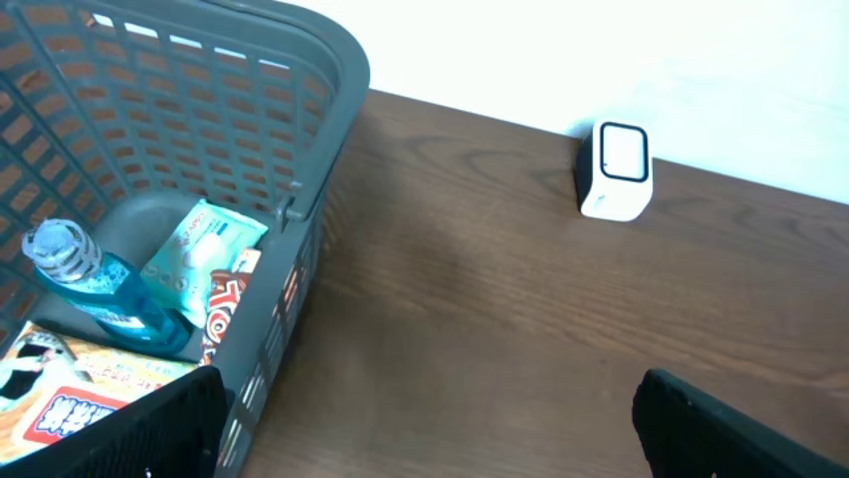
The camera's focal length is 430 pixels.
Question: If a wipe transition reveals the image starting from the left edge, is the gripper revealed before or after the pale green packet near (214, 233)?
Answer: after

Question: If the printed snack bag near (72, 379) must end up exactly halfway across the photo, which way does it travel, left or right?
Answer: right

